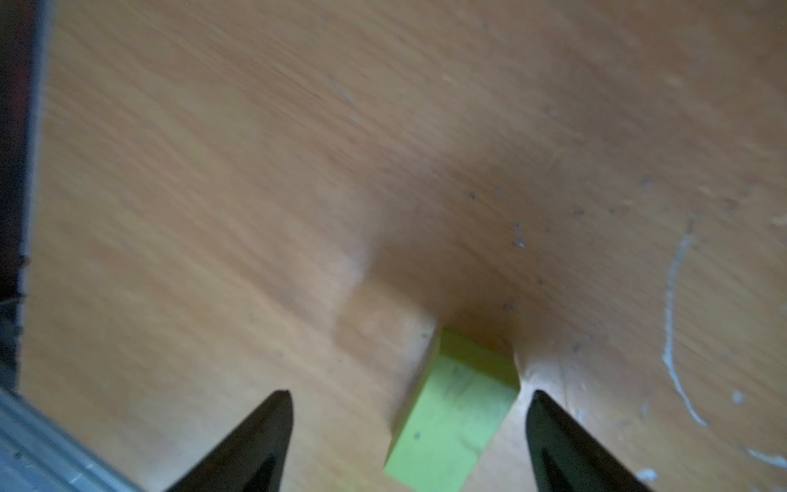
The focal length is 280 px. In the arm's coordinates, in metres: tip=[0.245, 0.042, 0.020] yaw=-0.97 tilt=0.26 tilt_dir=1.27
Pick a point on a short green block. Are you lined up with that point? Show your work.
Short green block: pixel (456, 417)
Going straight down, the gripper lands at: (409, 368)
Offset right in the image ≈ 0.018 m
Offset up in the image ≈ -0.005 m
Image right, in the arm's axes = (cos(yaw), sin(yaw)) = (cos(-0.97), sin(-0.97)) = (0.565, -0.825)
Image up, in the arm's axes = (-sin(yaw), cos(yaw)) = (0.825, 0.565)
Move = offset right × image right + offset up × image up = 0.018 × (0.565, -0.825) + (-0.005) × (0.825, 0.565) = (0.006, -0.018) m
New position = tip + move = (0.245, 0.042) + (0.006, -0.018) = (0.251, 0.024) m
Length of the move = √(0.006² + (-0.018)²) = 0.019 m
Lined up (within 0.02 m)? 0.019 < 0.02, so yes
